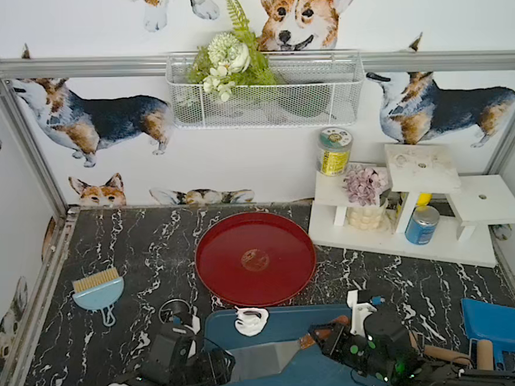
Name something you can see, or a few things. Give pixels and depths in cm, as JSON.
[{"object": "wooden dough roller", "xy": [485, 347], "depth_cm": 93.6}, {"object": "metal scraper wooden handle", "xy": [250, 363], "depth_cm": 88.8}, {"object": "white dough piece", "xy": [250, 321], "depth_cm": 98.8}, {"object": "purple flower pot", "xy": [367, 187], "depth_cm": 96.7}, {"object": "blue dustpan", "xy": [482, 320], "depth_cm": 100.3}, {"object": "white tiered shelf stand", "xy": [419, 204], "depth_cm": 108.5}]
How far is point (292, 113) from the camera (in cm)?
98.6
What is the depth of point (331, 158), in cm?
104.7
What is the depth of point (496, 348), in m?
0.947
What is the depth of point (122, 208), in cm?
125.0
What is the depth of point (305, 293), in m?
1.054
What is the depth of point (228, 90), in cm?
81.7
